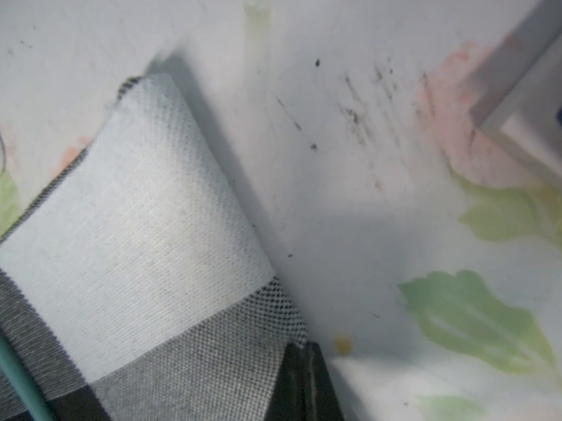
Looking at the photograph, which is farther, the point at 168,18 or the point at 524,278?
the point at 168,18

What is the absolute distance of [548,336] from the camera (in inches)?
2.84

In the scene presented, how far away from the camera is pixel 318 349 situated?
8.7 centimetres

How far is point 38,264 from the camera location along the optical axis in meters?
0.12

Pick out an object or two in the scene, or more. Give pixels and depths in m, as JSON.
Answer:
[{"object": "scarf", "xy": [138, 219], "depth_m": 0.096}]

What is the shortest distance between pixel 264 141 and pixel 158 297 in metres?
0.07

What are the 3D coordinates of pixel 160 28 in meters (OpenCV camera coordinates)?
(-0.046, -0.065, 0.097)

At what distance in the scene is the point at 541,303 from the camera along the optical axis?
7.1cm

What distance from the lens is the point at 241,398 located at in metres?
0.10

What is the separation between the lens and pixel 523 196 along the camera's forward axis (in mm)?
69

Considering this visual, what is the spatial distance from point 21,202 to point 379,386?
19.5cm

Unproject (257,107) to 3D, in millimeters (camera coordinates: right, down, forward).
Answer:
(-8, -35, 89)

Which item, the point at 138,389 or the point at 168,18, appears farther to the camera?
the point at 138,389

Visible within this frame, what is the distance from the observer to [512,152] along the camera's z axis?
67mm

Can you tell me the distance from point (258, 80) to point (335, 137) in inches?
1.34

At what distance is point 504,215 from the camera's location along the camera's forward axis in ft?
0.23

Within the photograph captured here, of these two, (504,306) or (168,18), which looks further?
(168,18)

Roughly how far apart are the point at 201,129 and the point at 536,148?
10.8 cm
